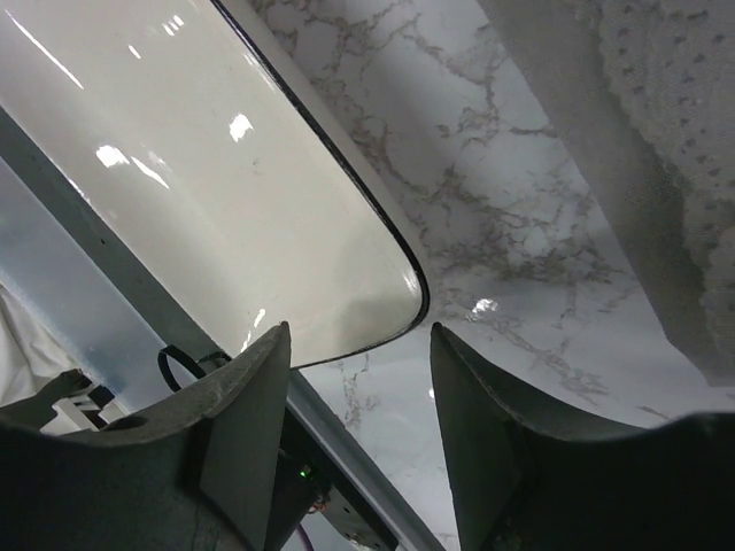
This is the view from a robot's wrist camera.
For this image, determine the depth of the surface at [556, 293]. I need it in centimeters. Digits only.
13.1
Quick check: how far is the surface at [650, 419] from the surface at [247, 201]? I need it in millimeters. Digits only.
167
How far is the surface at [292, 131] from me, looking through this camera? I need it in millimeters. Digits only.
152
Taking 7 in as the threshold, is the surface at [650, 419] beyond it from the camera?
No
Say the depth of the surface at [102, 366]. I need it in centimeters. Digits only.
58.5
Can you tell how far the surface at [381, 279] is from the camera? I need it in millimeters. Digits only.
171
